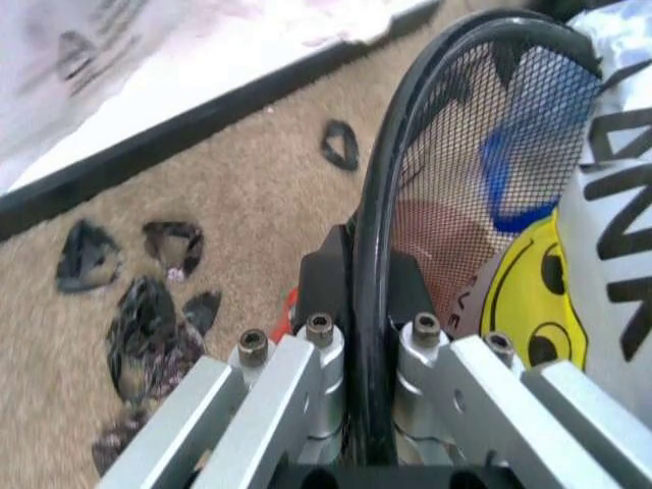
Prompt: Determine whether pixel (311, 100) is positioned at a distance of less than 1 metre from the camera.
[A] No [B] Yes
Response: [B]

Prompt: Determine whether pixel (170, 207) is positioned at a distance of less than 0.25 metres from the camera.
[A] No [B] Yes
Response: [A]

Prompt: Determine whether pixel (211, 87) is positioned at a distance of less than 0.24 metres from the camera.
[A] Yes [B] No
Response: [B]

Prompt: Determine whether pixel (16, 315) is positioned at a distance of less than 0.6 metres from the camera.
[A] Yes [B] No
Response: [A]

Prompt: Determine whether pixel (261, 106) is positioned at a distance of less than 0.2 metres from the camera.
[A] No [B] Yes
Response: [A]

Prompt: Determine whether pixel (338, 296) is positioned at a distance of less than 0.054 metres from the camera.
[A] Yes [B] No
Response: [B]

